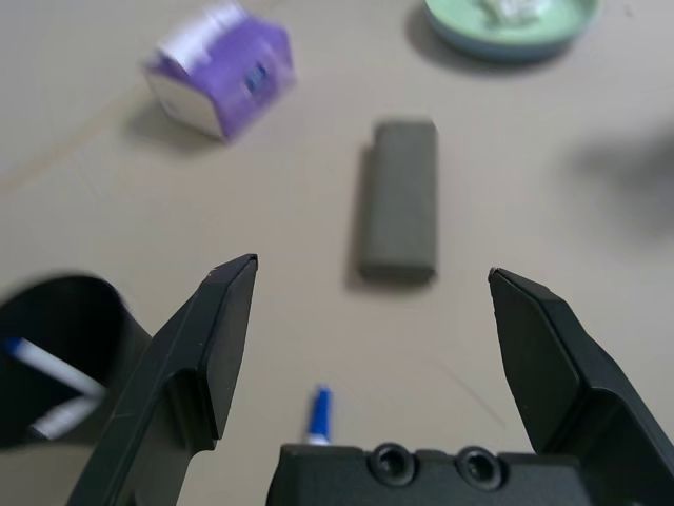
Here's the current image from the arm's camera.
Estimate how far from the lens point (88, 199) is. -> 40.0 cm.
Is point (341, 134) at a shallower depth than point (43, 435)? -> No.
So how far is point (88, 199) from point (204, 256)? -> 14.5 cm.
With point (204, 256) as zero, what's the depth of point (270, 60)? -> 6.5 cm.
am i right that point (430, 167) is further from camera than point (269, 364) -> Yes.
Can you measure point (43, 435) to point (270, 60)? -> 37.4 cm.
